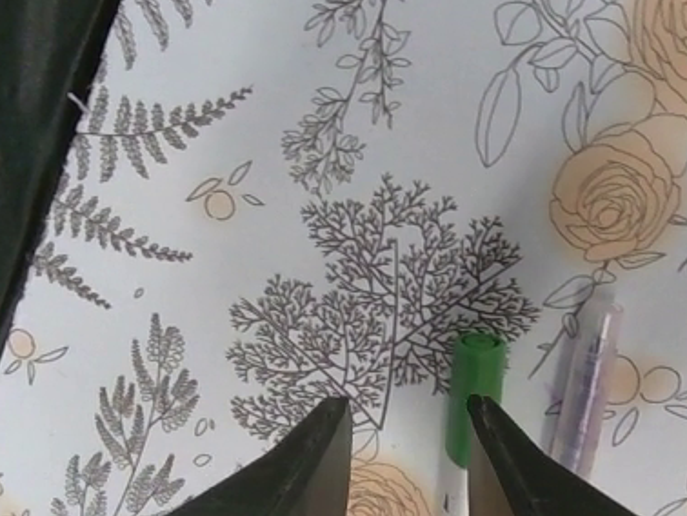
The photo places the spot at pixel (55, 137) at a depth of 183 millimeters.
The camera is separated from the spot at pixel (524, 75) by 149 millimeters.
The spot at pixel (524, 75) and the spot at pixel (249, 344) sit about 92 millimeters from each other.
From the lens, the spot at pixel (398, 391) is about 176 millimeters away.
